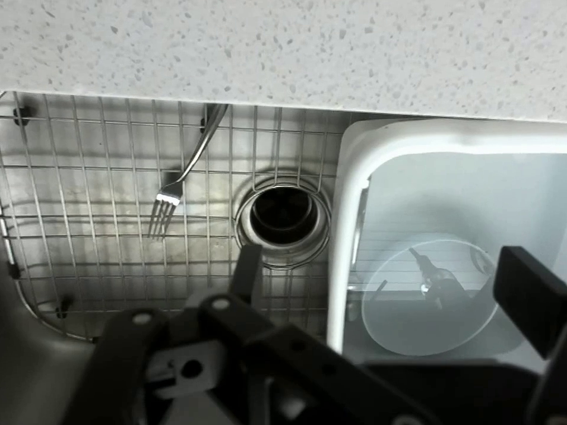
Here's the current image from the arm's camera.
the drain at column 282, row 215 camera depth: 57.1 cm.
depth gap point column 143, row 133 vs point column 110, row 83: 23.6 cm.
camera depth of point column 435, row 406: 8.2 cm.
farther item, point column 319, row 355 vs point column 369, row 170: Point column 369, row 170.
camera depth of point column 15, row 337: 53.9 cm.
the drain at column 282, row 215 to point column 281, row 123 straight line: 12.7 cm.
